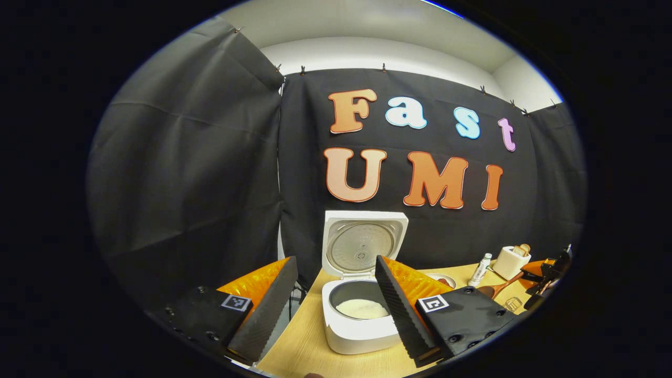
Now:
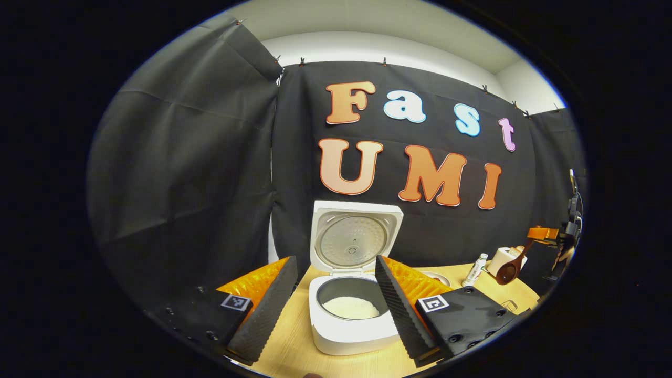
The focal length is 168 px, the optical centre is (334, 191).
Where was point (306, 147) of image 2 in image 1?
[311, 156]
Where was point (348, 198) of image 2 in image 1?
[355, 206]
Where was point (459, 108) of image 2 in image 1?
[458, 111]
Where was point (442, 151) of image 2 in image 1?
[444, 156]
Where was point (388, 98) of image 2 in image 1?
[389, 106]
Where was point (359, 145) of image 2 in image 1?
[363, 153]
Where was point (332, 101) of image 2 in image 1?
[334, 110]
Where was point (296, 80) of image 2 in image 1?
[298, 89]
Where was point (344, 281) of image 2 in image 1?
[354, 284]
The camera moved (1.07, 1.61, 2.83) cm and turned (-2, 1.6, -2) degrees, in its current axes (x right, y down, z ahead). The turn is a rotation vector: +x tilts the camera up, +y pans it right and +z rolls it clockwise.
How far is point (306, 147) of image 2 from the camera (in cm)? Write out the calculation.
In image 1: (311, 156)
Lens distortion: too large to triangulate
Depth by eye ~ 91.9 cm
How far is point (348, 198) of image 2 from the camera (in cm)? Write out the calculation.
In image 1: (355, 206)
Lens distortion: small
Corrected for the turn = (355, 206) rotated by (2, -1.6, 2) degrees = (350, 201)
Disparity in y = 201 - 198 = 3 px, too small to triangulate
Depth by eye ~ 85.8 cm
